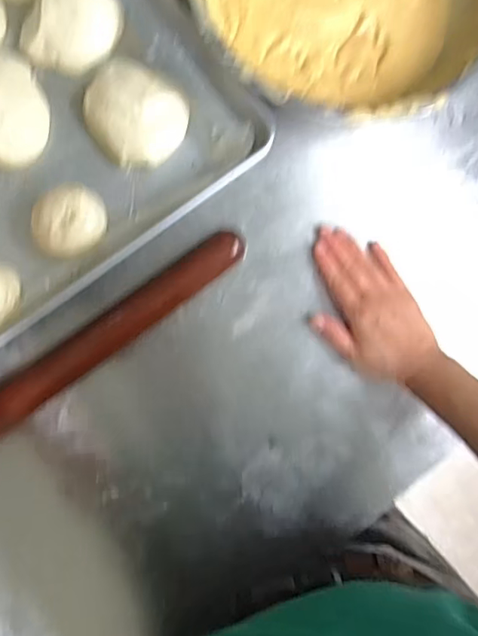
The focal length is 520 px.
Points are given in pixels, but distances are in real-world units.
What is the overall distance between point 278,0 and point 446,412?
0.439m

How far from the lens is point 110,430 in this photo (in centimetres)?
52.1

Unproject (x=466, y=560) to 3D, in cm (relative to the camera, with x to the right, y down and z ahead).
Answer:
(61.9, 65.9, 156.1)

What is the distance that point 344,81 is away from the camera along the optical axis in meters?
0.540

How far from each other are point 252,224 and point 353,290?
4.77 inches

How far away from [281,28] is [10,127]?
0.963 ft

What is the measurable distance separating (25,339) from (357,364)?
328mm

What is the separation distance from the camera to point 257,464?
53.4cm

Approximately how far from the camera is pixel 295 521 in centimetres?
53.8

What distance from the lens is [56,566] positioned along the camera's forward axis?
1.682 feet

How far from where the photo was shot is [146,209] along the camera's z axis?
1.719 ft

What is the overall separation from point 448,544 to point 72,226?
149.9 centimetres

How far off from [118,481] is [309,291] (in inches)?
10.53

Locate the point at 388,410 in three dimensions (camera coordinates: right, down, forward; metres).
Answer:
(0.150, 0.091, 0.554)

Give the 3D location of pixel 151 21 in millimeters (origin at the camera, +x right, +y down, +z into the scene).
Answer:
(-92, -313, 521)

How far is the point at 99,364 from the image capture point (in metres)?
0.515

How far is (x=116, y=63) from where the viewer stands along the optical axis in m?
0.509

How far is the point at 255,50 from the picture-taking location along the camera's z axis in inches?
20.55
